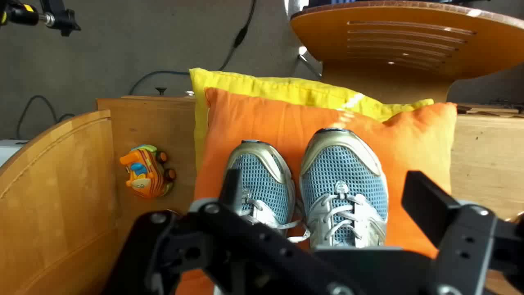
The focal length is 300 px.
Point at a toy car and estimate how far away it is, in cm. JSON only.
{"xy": [152, 178], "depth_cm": 63.8}
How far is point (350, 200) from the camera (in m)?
0.33
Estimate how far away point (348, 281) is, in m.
0.07
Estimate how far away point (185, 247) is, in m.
0.11
